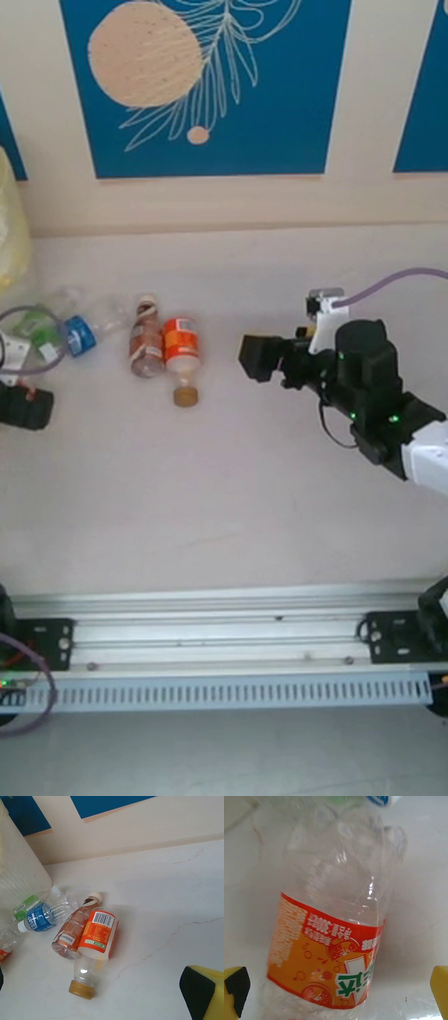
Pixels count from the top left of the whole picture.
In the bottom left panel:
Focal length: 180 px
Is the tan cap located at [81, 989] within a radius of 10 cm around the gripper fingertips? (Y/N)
N.
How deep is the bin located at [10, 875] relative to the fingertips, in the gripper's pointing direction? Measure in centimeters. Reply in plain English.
Along the tool axis, the bin located at [10, 875] sits beyond the tool tip by 38.6 cm.
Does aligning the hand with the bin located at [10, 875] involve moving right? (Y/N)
N.
